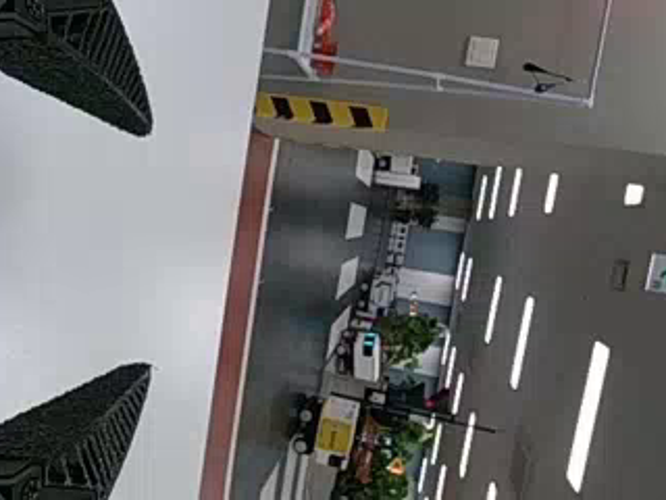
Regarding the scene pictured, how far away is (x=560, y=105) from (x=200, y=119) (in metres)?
1.851

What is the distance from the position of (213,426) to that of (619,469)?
2837mm

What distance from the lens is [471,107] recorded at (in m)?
1.932

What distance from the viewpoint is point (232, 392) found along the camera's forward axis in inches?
123.98

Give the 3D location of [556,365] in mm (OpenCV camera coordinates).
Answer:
(2378, 1231, 4786)

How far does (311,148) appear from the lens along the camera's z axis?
13.235 ft

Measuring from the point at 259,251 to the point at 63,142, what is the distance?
2.890 m

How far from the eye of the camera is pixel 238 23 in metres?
0.462

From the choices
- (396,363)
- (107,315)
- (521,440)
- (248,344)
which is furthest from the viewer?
(396,363)

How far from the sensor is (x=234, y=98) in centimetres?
48.0

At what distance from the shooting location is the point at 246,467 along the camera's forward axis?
373.8 cm

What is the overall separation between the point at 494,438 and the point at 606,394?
3.660m

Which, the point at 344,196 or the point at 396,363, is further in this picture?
the point at 396,363

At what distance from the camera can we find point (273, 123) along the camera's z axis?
2385mm

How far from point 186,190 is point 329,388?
6642 millimetres

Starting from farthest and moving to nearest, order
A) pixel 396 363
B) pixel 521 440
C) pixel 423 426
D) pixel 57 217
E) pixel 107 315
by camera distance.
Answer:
pixel 423 426, pixel 396 363, pixel 521 440, pixel 107 315, pixel 57 217

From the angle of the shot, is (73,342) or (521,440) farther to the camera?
(521,440)

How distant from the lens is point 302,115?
2115 mm

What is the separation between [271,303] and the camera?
3676 mm

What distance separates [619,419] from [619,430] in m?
0.072

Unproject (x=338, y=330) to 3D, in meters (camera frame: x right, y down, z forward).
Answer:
(0.081, 1.318, 7.428)

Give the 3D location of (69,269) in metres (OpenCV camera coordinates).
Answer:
(-0.173, 0.013, 0.294)

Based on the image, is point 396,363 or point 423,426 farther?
point 423,426
